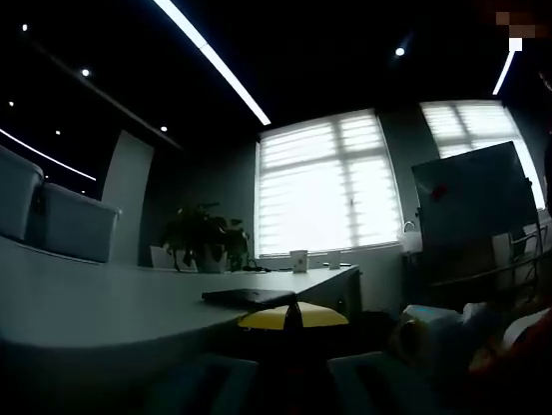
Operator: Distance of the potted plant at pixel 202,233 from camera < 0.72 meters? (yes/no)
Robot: no
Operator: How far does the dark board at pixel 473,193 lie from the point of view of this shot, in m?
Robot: 0.9 meters
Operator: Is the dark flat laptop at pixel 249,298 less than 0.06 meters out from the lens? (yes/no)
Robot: no
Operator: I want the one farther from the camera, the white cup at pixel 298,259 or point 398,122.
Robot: point 398,122
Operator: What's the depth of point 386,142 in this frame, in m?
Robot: 2.2 meters
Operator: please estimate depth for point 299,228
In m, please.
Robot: 2.4 meters
